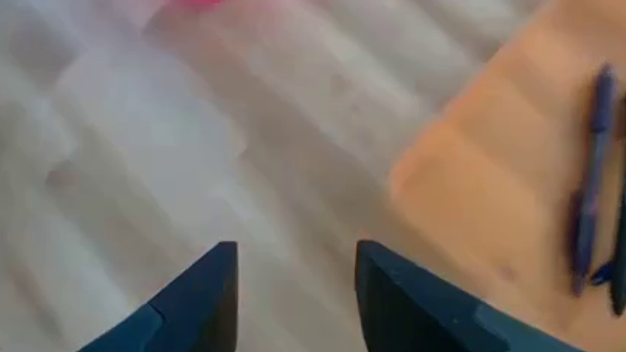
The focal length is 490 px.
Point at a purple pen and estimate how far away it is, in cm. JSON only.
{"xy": [601, 117], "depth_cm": 28.5}
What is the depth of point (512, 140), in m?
0.301
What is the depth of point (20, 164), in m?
0.342
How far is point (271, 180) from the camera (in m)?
0.317
